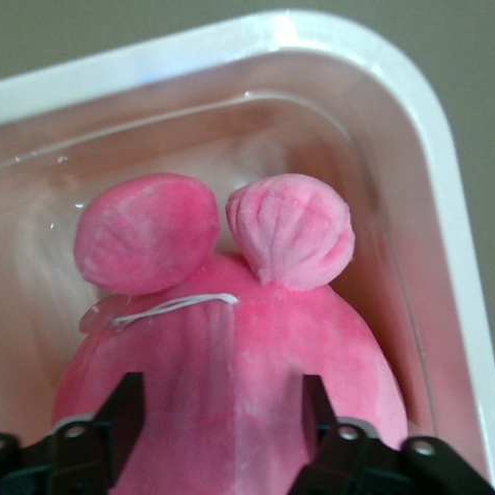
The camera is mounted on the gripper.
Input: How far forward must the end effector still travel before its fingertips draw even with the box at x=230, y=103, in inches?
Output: Approx. 1.7 in.
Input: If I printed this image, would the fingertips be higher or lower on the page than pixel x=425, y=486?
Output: Higher.
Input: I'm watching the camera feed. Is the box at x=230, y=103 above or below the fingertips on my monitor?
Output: Above.
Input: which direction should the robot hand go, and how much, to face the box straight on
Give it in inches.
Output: 0.0 in right, 5.0 in up.
